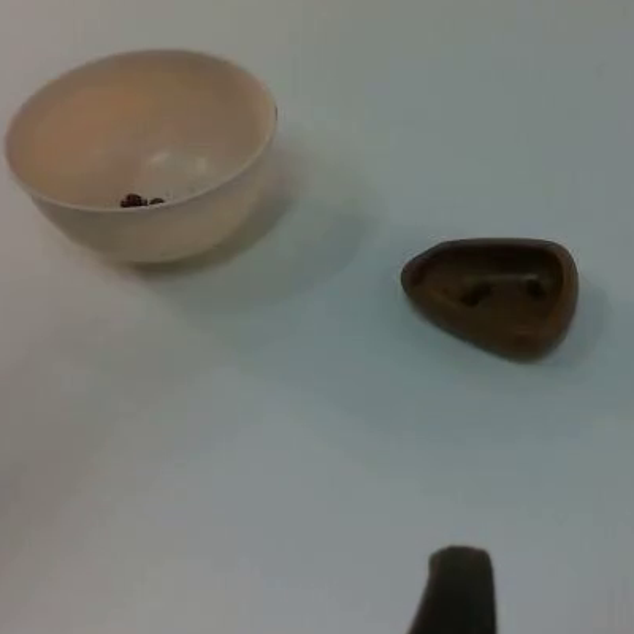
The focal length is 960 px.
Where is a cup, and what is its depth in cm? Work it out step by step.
Pixel: (493, 294)
Edge pixels: (408, 299), (577, 299)
Span in pixels = 577 − 408 = 169 px
Physical span ≈ 9.0 cm
Distance from the camera = focal length × physical span / span in pixels = 960 × 9.0 / 169 = 51.1 cm
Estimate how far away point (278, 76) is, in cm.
68.2
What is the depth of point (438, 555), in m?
0.43
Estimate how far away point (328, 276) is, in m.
0.55
